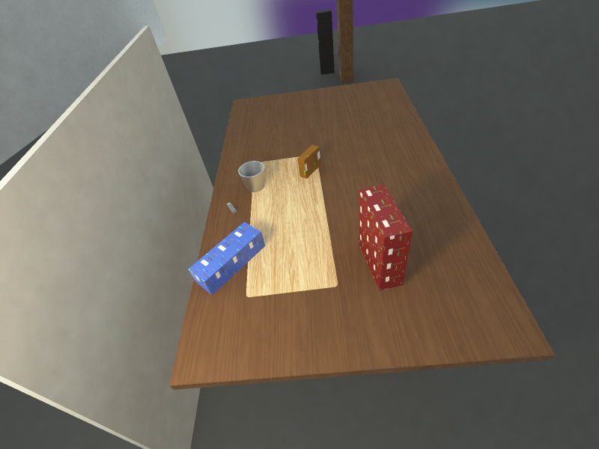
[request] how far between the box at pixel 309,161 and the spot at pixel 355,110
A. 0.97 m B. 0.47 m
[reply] B.
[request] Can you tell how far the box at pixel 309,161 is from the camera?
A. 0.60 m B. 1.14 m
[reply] B.
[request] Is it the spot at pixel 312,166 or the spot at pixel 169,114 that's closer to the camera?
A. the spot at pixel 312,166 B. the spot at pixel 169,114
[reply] A.
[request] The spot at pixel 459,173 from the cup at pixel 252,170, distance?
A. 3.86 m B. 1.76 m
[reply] B.
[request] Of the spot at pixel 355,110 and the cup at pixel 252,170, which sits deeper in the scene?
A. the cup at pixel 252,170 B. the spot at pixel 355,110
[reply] B.
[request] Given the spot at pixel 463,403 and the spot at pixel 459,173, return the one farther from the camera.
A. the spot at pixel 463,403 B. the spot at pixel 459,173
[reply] B.
